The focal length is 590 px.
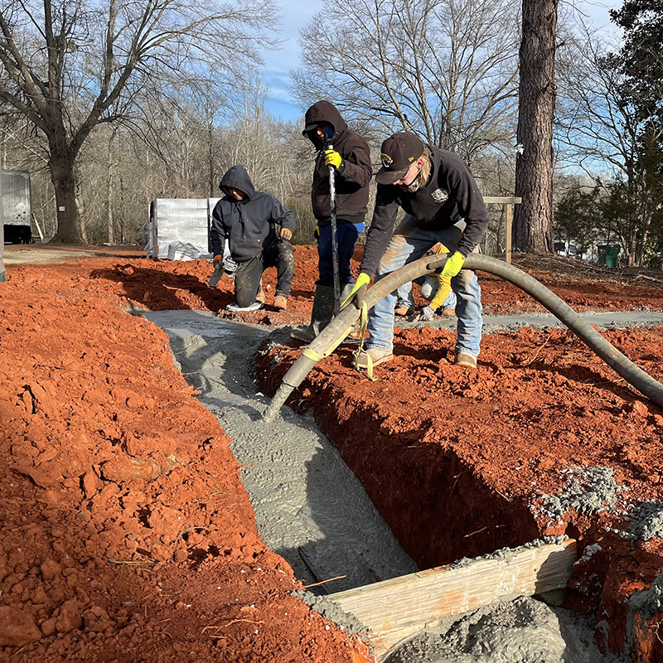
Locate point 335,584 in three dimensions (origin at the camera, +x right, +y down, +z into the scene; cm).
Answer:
(2, 125, 290)

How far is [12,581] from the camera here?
176 centimetres

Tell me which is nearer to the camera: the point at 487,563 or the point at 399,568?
the point at 487,563

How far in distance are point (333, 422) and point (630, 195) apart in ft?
38.1

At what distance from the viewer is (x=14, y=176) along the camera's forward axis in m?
22.9

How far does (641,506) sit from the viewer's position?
97.2 inches

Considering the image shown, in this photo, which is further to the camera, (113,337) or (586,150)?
(586,150)

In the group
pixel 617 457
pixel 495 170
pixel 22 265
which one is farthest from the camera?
pixel 495 170

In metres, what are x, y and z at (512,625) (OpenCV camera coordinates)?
(0.69, 1.12, 2.23)

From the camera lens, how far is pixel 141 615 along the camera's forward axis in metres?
1.74

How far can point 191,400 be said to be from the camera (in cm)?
411

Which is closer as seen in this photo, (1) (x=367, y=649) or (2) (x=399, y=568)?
(1) (x=367, y=649)

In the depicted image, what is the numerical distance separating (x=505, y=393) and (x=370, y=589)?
2.19m

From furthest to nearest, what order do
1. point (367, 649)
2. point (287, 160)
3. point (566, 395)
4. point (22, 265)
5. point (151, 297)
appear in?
point (287, 160) > point (22, 265) > point (151, 297) > point (566, 395) > point (367, 649)

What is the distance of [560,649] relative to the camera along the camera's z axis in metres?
2.17

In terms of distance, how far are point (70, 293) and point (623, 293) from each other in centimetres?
808

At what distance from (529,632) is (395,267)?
2.81 meters

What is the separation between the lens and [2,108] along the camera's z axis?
74.1 ft

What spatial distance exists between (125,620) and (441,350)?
12.1 feet

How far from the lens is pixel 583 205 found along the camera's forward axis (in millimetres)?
16328

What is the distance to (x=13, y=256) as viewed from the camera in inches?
556

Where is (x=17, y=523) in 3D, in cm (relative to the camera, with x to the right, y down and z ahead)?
(-111, 68, 208)

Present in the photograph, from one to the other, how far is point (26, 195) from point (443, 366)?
77.1 feet
